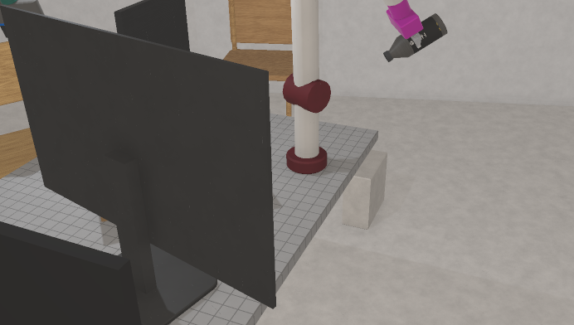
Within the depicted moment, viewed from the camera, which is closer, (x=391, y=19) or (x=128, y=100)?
(x=128, y=100)

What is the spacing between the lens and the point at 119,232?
1.047 metres

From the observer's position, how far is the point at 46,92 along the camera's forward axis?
1.064 m

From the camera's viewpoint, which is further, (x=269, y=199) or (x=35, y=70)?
(x=35, y=70)

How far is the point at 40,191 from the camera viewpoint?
4.650 feet

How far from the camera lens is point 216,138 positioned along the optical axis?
2.691 ft

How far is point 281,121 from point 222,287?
28.93 inches

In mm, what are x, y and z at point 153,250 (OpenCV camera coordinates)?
(-268, 177, 1188)

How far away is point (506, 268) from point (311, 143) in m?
1.354

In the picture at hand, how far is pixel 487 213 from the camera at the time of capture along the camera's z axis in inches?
108.80

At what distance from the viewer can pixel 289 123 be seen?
1.725m

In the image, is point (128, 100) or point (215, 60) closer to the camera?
point (215, 60)

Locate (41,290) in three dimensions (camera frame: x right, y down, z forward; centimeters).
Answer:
(-29.3, 15.3, 70.4)

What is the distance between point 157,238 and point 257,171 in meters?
0.319

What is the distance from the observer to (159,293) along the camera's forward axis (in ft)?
3.535

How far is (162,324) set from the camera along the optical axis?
1009 mm

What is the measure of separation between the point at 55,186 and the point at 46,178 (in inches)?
1.20
